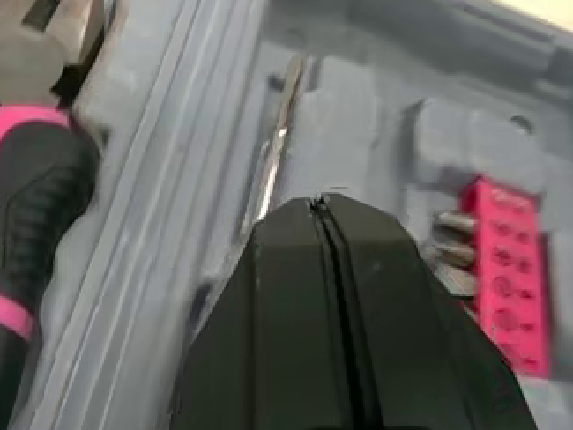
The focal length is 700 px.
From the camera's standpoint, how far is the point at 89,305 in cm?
12.1

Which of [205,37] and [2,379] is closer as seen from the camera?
[2,379]

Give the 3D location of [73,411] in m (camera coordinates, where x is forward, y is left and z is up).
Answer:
(0.112, 0.034, -0.031)

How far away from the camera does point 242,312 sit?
0.069 meters

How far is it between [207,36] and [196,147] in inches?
1.28

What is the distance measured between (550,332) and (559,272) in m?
0.014

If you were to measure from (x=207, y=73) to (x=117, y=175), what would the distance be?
3.2 centimetres

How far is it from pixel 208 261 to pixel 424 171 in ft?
0.194

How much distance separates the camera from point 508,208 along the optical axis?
0.164m

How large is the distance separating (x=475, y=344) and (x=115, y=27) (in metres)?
0.117

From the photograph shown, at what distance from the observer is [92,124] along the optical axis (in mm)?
140

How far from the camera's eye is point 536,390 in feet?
0.468

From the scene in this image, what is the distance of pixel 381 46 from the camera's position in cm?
19.1

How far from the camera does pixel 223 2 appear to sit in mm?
164

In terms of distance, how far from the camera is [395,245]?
0.255 ft

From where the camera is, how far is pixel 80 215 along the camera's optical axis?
13.1 centimetres

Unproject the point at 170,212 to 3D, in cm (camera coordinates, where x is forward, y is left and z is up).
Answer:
(13.1, 2.2, 0.1)

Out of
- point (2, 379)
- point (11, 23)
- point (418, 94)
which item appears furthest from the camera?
point (418, 94)

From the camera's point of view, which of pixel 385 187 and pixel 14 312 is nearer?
pixel 14 312

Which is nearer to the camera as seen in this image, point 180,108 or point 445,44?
point 180,108

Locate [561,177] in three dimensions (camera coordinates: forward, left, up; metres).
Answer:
(0.183, -0.071, 0.010)

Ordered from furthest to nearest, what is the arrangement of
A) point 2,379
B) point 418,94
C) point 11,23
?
point 418,94
point 11,23
point 2,379

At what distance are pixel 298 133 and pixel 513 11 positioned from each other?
8.4 cm
